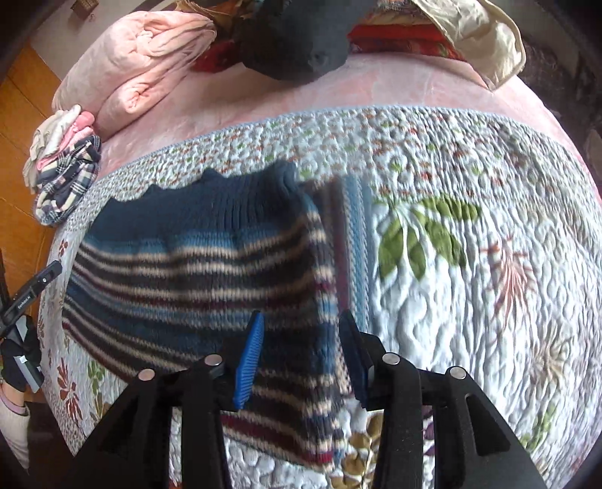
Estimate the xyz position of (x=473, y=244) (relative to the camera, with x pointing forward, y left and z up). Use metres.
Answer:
(0.171, -0.159, 0.011)

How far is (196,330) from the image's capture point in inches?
7.27

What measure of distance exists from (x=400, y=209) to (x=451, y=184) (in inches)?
2.81

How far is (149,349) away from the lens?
0.19m

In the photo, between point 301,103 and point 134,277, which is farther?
point 301,103

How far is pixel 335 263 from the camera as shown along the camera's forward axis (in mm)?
162

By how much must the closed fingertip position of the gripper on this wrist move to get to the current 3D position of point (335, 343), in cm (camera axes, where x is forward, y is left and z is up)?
(2.0, -2.2, -2.4)

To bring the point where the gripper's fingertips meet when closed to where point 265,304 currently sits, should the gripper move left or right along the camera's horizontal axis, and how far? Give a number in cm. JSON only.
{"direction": "left", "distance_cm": 3.0}

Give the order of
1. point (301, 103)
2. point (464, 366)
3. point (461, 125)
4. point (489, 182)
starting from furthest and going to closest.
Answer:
1. point (301, 103)
2. point (461, 125)
3. point (489, 182)
4. point (464, 366)

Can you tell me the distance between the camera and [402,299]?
0.17m

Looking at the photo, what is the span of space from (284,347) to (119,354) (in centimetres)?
21.4

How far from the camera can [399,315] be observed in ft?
0.56

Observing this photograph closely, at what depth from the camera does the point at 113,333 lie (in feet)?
0.68

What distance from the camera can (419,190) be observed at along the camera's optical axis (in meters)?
0.20

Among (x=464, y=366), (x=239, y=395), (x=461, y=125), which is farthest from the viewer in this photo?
(x=461, y=125)

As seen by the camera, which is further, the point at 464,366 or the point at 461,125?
the point at 461,125

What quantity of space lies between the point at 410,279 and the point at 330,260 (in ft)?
0.24

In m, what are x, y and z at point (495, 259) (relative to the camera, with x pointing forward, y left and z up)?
(0.159, -0.182, -0.003)

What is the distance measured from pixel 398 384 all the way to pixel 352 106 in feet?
1.08

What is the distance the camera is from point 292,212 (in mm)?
193

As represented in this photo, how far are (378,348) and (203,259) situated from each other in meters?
0.17

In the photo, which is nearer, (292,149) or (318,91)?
(292,149)

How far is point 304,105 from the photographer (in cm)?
29.9

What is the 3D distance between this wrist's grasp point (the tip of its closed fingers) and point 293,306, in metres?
0.04

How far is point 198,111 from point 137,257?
14.20 inches

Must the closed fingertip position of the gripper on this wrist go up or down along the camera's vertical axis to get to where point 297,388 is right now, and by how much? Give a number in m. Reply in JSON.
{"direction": "down", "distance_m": 0.059}

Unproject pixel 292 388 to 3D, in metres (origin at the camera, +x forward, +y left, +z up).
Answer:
(0.150, 0.007, -0.097)
